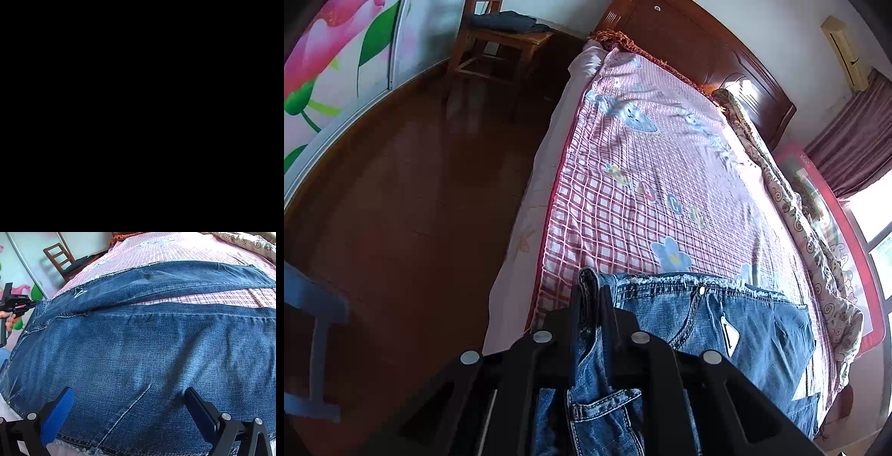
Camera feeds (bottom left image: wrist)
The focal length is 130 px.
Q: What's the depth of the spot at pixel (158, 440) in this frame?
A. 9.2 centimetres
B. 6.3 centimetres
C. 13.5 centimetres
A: A
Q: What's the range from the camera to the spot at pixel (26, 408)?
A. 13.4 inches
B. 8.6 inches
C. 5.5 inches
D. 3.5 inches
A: C
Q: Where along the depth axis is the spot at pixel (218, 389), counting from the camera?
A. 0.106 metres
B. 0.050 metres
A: A
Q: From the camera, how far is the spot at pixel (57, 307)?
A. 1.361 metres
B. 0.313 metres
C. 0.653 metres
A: B
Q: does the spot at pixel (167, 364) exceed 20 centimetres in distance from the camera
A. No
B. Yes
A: A
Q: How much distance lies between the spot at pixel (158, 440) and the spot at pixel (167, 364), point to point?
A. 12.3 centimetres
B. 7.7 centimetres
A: B
